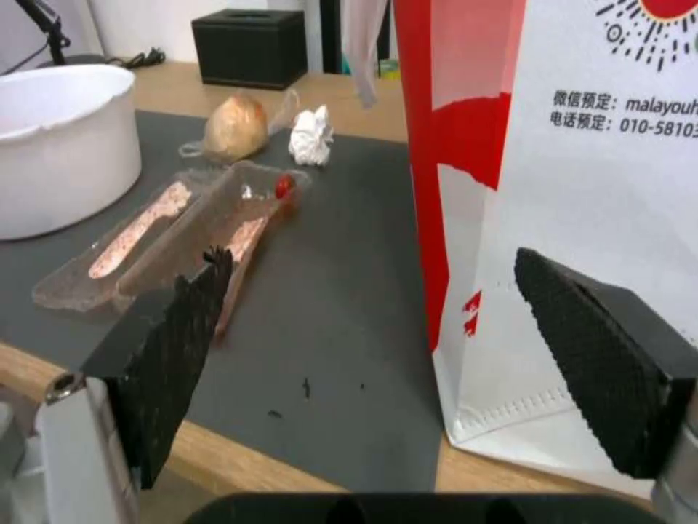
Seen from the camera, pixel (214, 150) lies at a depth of 48.3 centimetres.
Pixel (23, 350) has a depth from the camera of 29.6 centimetres.
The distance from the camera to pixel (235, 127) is 48.6 centimetres.
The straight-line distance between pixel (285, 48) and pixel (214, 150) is 31.1 centimetres.
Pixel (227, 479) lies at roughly 22.6 centimetres from the camera.
